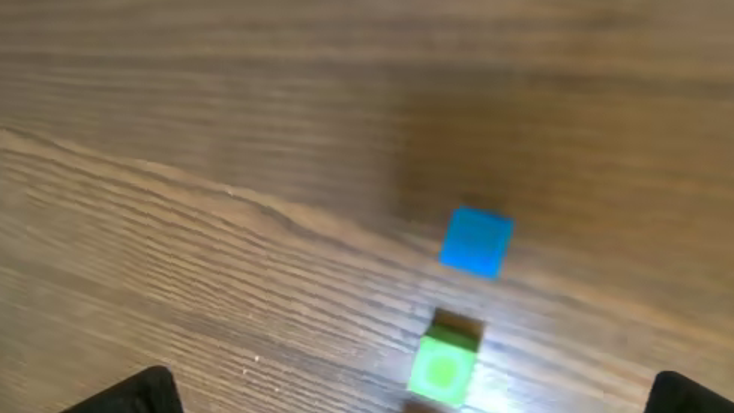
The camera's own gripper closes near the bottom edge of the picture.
What is the fingertip distance to the green cube near (x=446, y=358)?
The separation between the fingertips and the green cube near (x=446, y=358) measures 0.127 m.

How far is the fingertip position from the blue cube near (x=479, y=230)?
Measured from the fingertips, the blue cube near (x=479, y=230) is 0.129 m away.

